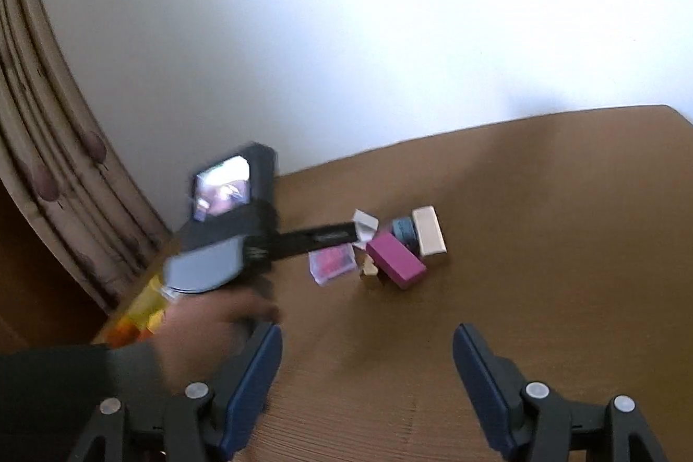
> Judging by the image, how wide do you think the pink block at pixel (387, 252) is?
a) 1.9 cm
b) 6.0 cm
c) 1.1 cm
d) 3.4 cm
d)
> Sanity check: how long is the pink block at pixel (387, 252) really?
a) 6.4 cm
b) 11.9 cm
a)
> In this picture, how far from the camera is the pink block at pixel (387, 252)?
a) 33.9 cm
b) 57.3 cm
a)
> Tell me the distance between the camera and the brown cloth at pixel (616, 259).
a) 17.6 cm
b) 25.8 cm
b)
